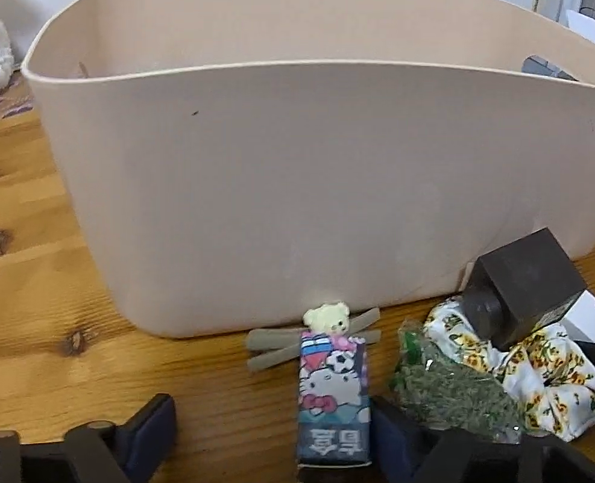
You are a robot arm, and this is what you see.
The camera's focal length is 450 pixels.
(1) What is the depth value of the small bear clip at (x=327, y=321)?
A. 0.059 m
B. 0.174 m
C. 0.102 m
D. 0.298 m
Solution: B
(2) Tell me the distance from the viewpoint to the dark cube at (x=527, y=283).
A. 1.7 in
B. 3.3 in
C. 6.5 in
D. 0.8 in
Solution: C
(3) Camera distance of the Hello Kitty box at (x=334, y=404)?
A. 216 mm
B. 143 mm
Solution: B
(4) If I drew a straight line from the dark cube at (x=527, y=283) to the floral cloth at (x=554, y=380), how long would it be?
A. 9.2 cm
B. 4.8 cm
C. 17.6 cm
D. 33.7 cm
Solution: B
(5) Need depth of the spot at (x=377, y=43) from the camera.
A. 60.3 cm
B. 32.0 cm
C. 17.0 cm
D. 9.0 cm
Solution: B
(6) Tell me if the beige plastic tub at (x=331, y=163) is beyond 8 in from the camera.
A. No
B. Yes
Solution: A
